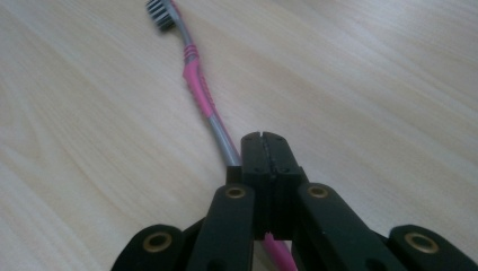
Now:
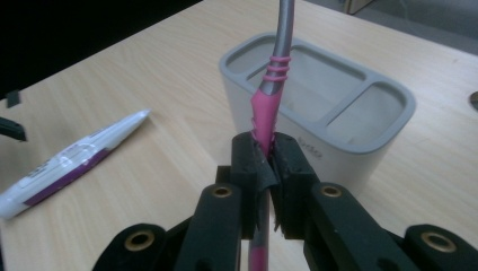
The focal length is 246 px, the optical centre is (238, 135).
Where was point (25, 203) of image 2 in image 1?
out of view
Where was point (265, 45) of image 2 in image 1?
out of view
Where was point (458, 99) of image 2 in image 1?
out of view
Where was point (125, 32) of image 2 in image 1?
out of view
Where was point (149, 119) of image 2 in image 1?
out of view
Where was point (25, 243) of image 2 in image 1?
out of view
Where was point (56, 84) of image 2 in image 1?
out of view
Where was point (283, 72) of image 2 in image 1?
moved
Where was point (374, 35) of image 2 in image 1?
out of view
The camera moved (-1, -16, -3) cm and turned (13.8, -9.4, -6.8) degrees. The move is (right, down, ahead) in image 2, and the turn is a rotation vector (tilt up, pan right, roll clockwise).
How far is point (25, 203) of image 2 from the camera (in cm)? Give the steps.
Match in image 1: out of view, so can't triangulate
Depth by eye ≈ 27.0 cm
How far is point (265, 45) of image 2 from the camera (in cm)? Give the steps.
Match in image 1: out of view, so can't triangulate
Depth by eye ≈ 23.8 cm
